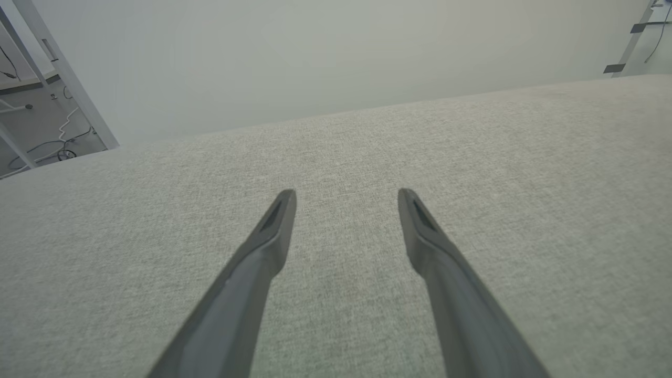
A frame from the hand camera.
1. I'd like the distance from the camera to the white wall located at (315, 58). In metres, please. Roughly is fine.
0.48 metres
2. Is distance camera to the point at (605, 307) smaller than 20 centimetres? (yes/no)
yes
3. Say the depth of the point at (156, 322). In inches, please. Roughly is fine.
4 inches
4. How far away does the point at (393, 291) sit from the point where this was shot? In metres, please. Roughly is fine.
0.12 metres
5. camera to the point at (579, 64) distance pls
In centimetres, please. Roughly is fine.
58 centimetres
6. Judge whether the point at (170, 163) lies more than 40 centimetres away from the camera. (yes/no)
no
